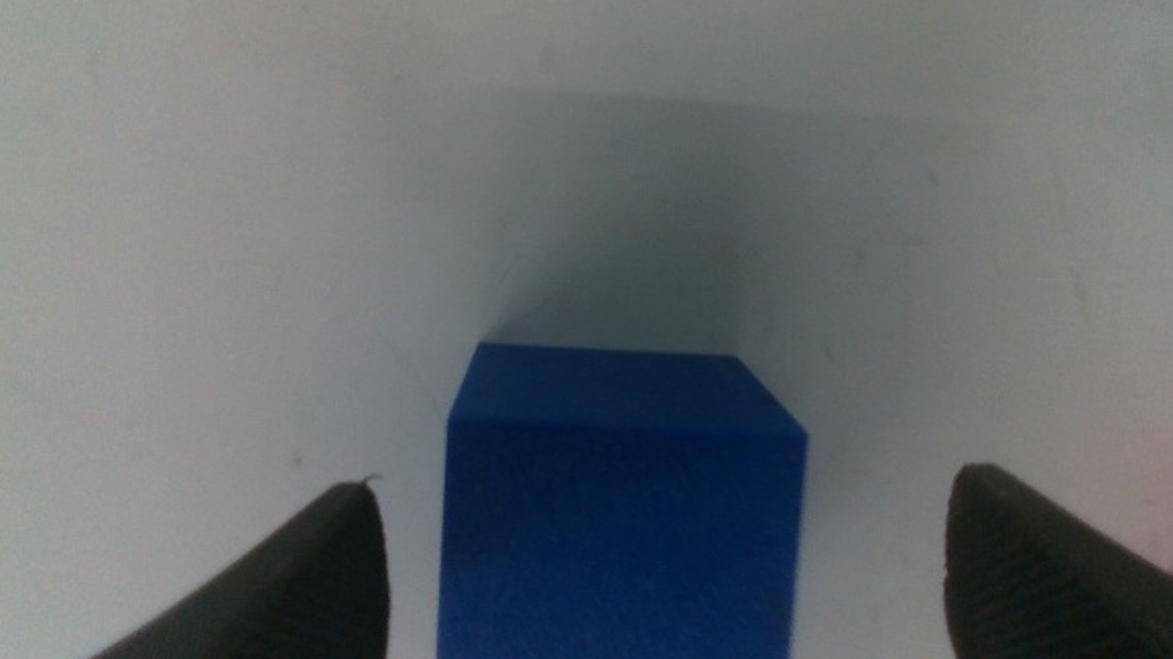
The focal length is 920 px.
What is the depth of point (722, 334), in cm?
17.1
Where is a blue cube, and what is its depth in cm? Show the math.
Pixel: (625, 454)
Opposite edges: (446, 506), (797, 522)
Size in pixels = sqrt((797 - 446)**2 + (522 - 506)**2) = 351 px
True size ~ 4.7 cm
Depth = focal length * true size / size in pixels = 920 * 4.7 / 351 = 12.3 cm
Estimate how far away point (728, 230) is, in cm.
16.7
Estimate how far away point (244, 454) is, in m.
0.171
